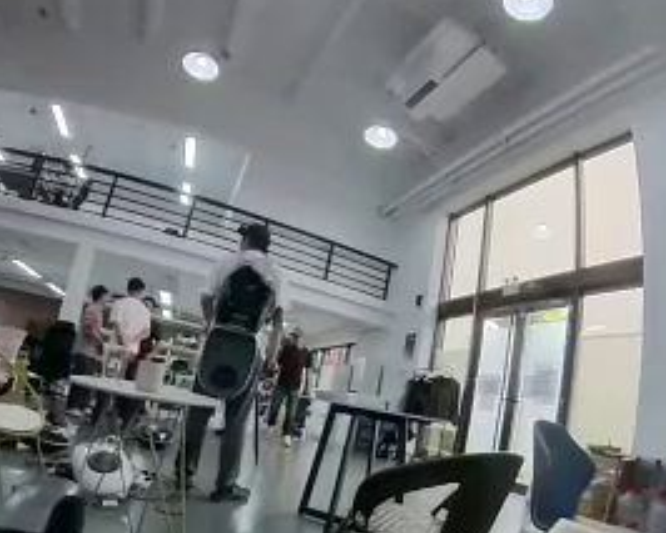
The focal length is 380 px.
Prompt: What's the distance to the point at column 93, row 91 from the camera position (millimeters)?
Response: It's about 5051 mm away.

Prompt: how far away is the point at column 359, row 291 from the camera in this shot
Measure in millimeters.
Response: Estimated at 6227 mm.

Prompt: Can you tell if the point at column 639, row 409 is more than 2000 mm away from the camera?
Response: Yes.

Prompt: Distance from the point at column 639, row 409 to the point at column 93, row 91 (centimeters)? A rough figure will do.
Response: Just about 750 cm.

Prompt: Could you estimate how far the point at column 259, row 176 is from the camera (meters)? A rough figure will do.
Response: Its depth is about 6.21 m.

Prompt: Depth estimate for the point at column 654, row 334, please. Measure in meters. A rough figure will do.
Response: 2.58 m from the camera.

